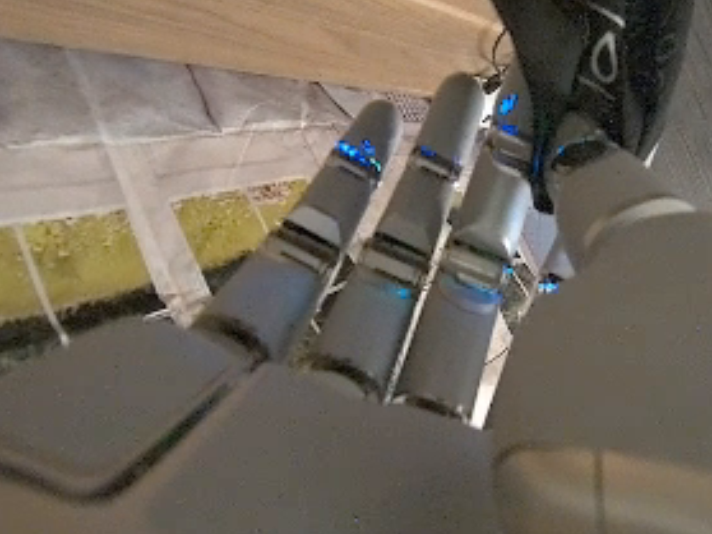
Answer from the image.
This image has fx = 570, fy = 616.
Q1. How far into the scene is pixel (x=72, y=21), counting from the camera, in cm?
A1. 56.3 cm

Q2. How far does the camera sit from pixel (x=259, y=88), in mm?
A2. 708 mm

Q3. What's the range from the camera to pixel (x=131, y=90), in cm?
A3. 61.6 cm

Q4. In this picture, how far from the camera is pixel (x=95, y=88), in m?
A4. 0.597 m

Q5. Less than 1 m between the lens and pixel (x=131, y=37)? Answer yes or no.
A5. yes

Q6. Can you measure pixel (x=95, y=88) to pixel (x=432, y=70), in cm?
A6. 44.1 cm

